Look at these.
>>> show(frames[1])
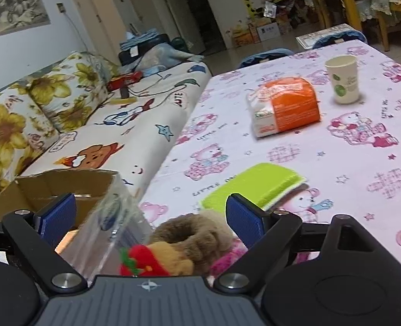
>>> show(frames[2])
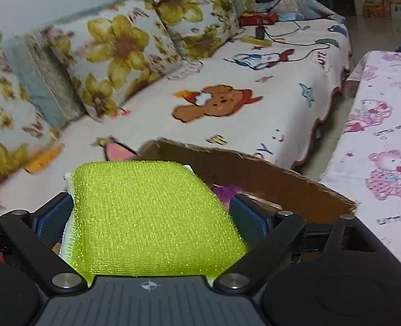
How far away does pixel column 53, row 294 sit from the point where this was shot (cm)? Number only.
5.2

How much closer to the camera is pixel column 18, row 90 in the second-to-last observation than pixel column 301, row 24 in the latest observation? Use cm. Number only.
23.3

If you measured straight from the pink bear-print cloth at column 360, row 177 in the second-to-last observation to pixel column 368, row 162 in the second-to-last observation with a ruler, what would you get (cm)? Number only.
2.7

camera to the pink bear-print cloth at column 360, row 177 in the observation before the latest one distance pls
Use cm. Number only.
27.1

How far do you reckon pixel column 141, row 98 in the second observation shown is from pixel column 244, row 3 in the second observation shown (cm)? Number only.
105.0

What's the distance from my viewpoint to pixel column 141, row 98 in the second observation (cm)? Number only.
82.1

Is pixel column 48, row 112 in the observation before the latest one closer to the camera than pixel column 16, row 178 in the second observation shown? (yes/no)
No.

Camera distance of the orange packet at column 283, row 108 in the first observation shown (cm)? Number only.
38.2

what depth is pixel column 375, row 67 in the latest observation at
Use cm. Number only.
50.9

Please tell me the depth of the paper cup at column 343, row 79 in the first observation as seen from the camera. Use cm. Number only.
38.5

